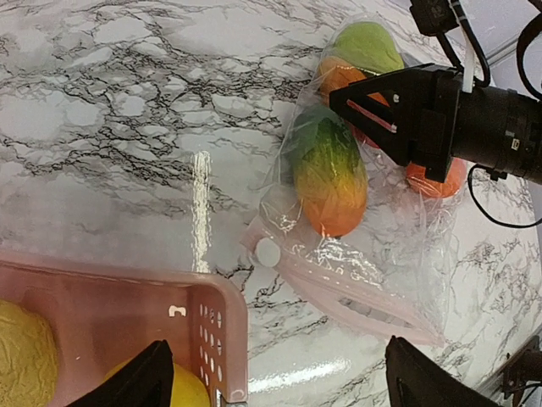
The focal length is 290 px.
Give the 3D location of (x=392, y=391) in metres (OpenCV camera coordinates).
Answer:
(0.042, 0.065, 0.083)

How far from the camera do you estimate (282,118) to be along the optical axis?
0.26m

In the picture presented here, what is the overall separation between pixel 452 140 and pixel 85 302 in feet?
0.90

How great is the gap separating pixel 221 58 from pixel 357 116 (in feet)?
0.49

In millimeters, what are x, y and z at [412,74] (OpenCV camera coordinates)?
(83, -82, 147)

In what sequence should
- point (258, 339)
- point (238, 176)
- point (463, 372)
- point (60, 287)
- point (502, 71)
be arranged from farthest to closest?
point (502, 71), point (463, 372), point (238, 176), point (258, 339), point (60, 287)

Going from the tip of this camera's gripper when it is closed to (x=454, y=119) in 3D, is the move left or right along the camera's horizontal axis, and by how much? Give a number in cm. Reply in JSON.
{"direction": "right", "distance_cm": 9.9}

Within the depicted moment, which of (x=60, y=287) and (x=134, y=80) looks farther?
(x=134, y=80)

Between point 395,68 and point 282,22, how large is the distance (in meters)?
0.15

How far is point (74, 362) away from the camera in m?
0.15

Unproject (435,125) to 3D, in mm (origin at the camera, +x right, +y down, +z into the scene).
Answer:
(92, -49, 143)

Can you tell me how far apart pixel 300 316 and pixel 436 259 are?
19.5 cm

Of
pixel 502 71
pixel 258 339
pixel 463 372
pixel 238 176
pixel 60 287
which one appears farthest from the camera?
pixel 502 71

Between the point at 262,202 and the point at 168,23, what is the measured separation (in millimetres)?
214

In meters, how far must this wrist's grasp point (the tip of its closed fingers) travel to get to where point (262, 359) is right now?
0.13

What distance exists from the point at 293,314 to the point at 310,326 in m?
0.02

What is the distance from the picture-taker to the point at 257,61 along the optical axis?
270 millimetres

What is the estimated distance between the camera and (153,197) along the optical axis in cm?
20.4

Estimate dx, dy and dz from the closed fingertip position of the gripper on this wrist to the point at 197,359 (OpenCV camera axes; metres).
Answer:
(-0.056, 0.052, 0.085)

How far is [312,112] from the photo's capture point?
0.23 m

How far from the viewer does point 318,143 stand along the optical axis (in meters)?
0.22

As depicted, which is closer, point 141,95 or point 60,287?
point 60,287

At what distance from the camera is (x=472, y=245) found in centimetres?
34.8

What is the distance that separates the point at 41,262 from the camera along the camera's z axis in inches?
3.90

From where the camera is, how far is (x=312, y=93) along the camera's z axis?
0.28 meters

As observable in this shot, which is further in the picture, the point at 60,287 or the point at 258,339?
the point at 258,339

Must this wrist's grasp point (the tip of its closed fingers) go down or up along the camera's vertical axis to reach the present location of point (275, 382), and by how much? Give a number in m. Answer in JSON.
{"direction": "down", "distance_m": 0.088}
